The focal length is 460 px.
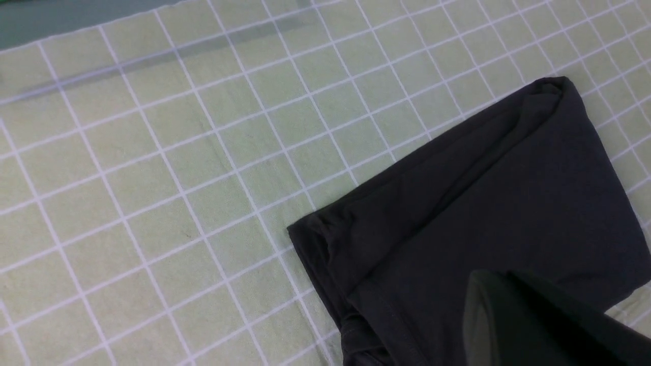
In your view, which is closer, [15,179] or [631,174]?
[15,179]

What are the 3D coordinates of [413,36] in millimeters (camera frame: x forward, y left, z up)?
(478, -90, 158)

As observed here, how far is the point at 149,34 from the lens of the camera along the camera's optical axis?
0.393 metres

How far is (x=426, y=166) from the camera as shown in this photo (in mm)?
434

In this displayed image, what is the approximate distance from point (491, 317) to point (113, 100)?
0.360m

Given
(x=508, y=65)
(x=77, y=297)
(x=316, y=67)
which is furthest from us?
(x=508, y=65)

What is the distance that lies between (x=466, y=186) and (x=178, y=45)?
0.285m

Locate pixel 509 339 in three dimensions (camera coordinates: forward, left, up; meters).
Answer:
(0.087, -0.034, -0.028)

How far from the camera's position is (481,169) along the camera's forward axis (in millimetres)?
434

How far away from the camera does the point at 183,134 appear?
0.384m

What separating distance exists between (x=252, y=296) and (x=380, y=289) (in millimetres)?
104

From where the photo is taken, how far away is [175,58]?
39.5 centimetres

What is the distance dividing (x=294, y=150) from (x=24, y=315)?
0.778ft

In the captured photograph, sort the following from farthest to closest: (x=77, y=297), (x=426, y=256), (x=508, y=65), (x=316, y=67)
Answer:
(x=508, y=65)
(x=316, y=67)
(x=426, y=256)
(x=77, y=297)

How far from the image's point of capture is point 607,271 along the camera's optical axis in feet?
1.446

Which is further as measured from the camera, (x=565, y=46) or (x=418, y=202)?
(x=565, y=46)

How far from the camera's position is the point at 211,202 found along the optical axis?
1.241 feet

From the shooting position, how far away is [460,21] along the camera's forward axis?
50.3 cm

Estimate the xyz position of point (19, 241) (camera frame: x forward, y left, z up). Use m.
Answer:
(0.332, 0.221, -0.038)

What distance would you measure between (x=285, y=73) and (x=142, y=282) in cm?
21.7

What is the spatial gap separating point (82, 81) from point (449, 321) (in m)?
0.351

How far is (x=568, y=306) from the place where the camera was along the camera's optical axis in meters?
0.098
